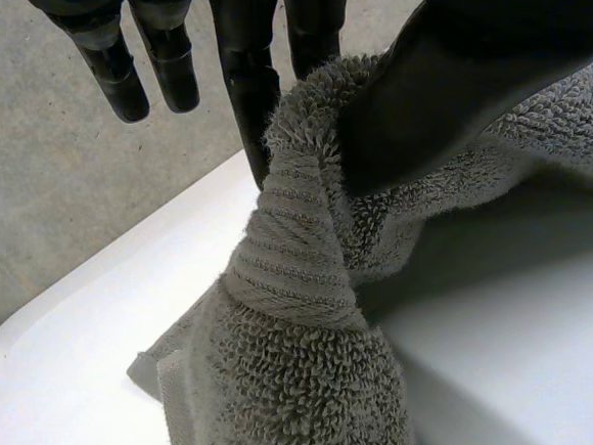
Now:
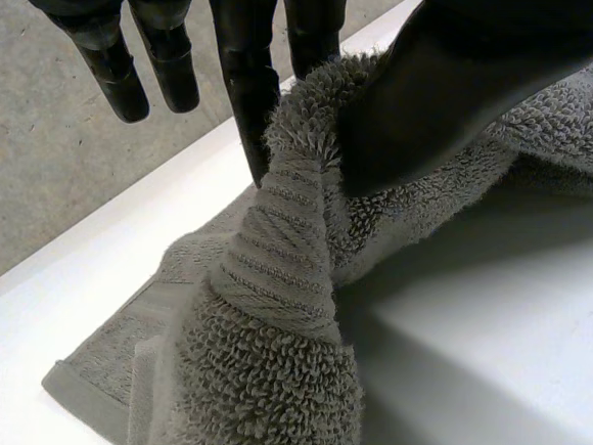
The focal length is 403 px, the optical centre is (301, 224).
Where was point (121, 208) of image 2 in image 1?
[178, 210]
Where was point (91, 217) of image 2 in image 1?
[149, 219]
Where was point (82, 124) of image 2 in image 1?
[142, 130]
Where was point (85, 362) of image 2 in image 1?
[167, 354]
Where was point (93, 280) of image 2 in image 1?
[160, 278]
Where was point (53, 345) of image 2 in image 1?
[130, 338]
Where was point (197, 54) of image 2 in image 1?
hidden
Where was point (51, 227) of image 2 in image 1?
[113, 228]
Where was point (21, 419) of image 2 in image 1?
[110, 406]
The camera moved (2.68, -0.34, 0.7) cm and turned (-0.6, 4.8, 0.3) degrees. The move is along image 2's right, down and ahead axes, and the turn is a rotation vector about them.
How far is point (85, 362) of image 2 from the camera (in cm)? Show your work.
In image 1: (167, 354)
Lens distortion: small
With the camera's turn undone = (167, 354) rotated by (0.6, -4.8, -0.3) degrees = (130, 354)
Shift in x = 130 − 85 = 45 px
Pixels from centre = 130 − 301 = -171 px
Depth = (focal length × move right − pixels from centre × move ahead) ÷ shift = (403 × 2.68 − (-171) × 0.7) ÷ 45 = (1080.04 − (-119.7)) ÷ 45 = 1199.74 ÷ 45 = 26.7 cm
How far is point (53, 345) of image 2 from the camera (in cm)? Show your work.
In image 1: (130, 338)
Lens distortion: small
With the camera's turn undone = (130, 338) rotated by (0.6, -4.8, -0.3) degrees = (90, 339)
Shift in x = 90 − 53 = 37 px
Pixels from centre = 90 − 301 = -211 px
Depth = (focal length × move right − pixels from centre × move ahead) ÷ shift = (403 × 2.68 − (-211) × 0.7) ÷ 37 = (1080.04 − (-147.7)) ÷ 37 = 1227.74 ÷ 37 = 33.2 cm
